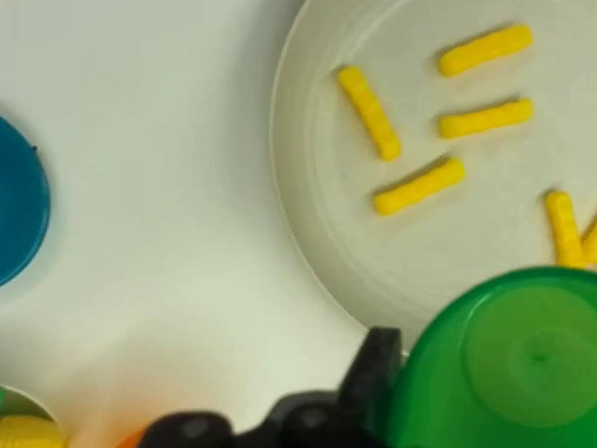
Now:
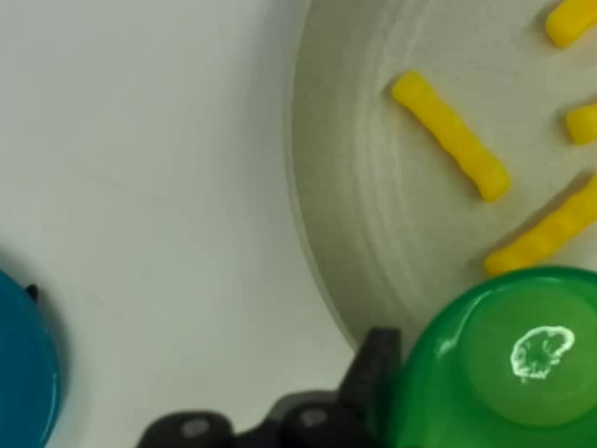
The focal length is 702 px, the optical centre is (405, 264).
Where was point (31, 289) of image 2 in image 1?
[34, 148]
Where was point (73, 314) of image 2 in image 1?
[63, 175]
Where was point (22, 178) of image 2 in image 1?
[43, 64]
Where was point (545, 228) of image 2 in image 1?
[416, 184]
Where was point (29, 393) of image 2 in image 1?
[16, 227]
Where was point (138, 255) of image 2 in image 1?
[126, 142]
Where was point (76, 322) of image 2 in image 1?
[64, 181]
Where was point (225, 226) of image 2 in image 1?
[198, 136]
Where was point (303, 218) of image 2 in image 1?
[272, 142]
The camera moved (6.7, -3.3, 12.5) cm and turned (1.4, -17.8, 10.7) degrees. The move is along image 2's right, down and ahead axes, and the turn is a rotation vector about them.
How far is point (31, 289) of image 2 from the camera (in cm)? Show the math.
In image 1: (34, 148)
Lens distortion: small
Corrected for the turn = (34, 148) rotated by (-1.4, 17.8, -10.7) degrees = (269, 221)
Disparity in x = 269 - 31 = 238 px
Pixels from centre = 269 - 405 = -136 px
Depth = (focal length · move right - pixels from centre · move ahead) / disparity = (702 · 6.7 - (-136) · 12.5) / 238 = (4703.4 - (-1700)) / 238 = 6403.4 / 238 = 26.9 cm
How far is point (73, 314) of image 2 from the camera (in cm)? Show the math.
In image 1: (63, 175)
Lens distortion: small
Corrected for the turn = (63, 175) rotated by (-1.4, 17.8, -10.7) degrees = (296, 240)
Disparity in x = 296 - 73 = 223 px
Pixels from centre = 296 - 405 = -109 px
Depth = (focal length · move right - pixels from centre · move ahead) / disparity = (702 · 6.7 - (-109) · 12.5) / 223 = (4703.4 - (-1362.5)) / 223 = 6065.9 / 223 = 27.2 cm
